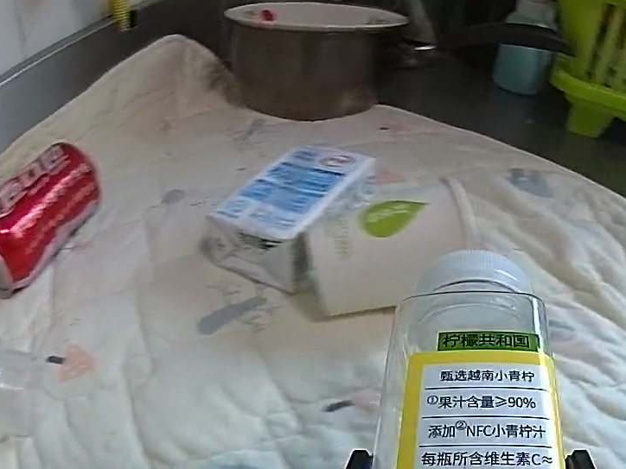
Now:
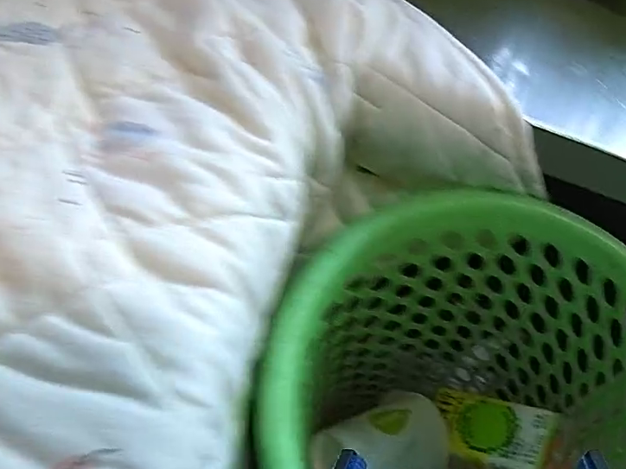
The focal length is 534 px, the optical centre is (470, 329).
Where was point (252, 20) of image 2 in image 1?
[598, 250]
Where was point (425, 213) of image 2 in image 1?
out of view
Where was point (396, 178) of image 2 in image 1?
out of view
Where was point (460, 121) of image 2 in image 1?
out of view
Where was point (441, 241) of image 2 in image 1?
out of view
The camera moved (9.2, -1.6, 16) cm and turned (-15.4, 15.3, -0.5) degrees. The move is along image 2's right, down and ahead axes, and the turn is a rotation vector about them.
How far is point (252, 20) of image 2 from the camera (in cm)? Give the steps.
Match in image 1: (598, 250)
Lens distortion: too large to triangulate
Estimated depth ≈ 19.6 cm
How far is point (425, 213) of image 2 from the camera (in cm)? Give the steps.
Match in image 1: out of view, so can't triangulate
Estimated depth ≈ 28.5 cm
